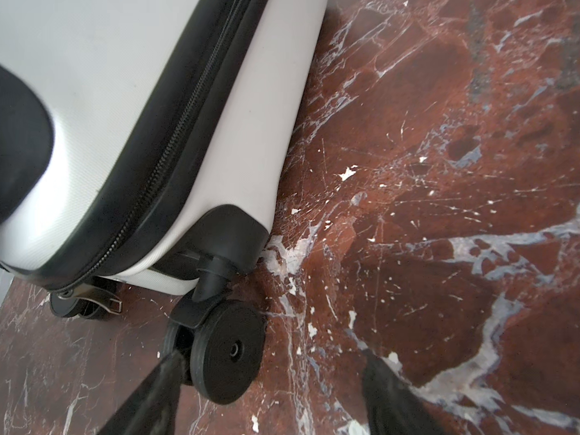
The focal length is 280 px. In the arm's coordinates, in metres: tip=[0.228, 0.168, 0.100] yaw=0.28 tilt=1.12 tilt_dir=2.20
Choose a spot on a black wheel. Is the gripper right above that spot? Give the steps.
Black wheel: pixel (229, 337)
Spot straight below the gripper: (358, 374)
Gap right in the picture: about -0.065 m
Gap up in the picture: about 0.020 m
Picture right, in the arm's axes = (cos(yaw), sin(yaw)) = (cos(0.28), sin(0.28)) = (0.961, 0.276)
Picture up, in the arm's axes = (-sin(yaw), cos(yaw)) = (-0.276, 0.961)
Move = gap right * picture right + gap up * picture up = -0.065 * (0.961, 0.276) + 0.020 * (-0.276, 0.961) = (-0.068, 0.001) m
Target = tip + move = (0.228, 0.168) + (-0.068, 0.001) = (0.160, 0.169) m
Distance to move = sqrt((-0.068)^2 + 0.001^2) = 0.068 m
Lined up (within 0.02 m)? 0.068 >= 0.02, so no
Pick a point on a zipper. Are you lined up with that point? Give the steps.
Zipper: pixel (172, 151)
Spot straight below the gripper: (358, 374)
Gap right in the picture: about -0.032 m
Gap up in the picture: about 0.086 m
Picture right, in the arm's axes = (cos(yaw), sin(yaw)) = (cos(0.28), sin(0.28)) = (0.961, 0.276)
Picture up, in the arm's axes = (-sin(yaw), cos(yaw)) = (-0.276, 0.961)
Move = gap right * picture right + gap up * picture up = -0.032 * (0.961, 0.276) + 0.086 * (-0.276, 0.961) = (-0.054, 0.074) m
Target = tip + move = (0.228, 0.168) + (-0.054, 0.074) = (0.174, 0.242) m
Distance to move = sqrt((-0.054)^2 + 0.074^2) = 0.092 m
Lined up (within 0.02 m)? 0.092 >= 0.02, so no
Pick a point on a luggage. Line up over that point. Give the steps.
Luggage: pixel (93, 92)
Spot straight below the gripper: (358, 374)
Gap right in the picture: about -0.038 m
Gap up in the picture: about 0.092 m
Picture right, in the arm's axes = (cos(yaw), sin(yaw)) = (cos(0.28), sin(0.28)) = (0.961, 0.276)
Picture up, in the arm's axes = (-sin(yaw), cos(yaw)) = (-0.276, 0.961)
Move = gap right * picture right + gap up * picture up = -0.038 * (0.961, 0.276) + 0.092 * (-0.276, 0.961) = (-0.062, 0.078) m
Target = tip + move = (0.228, 0.168) + (-0.062, 0.078) = (0.166, 0.246) m
Distance to move = sqrt((-0.062)^2 + 0.078^2) = 0.100 m
Lined up already (within 0.02 m)? 0.100 >= 0.02, so no
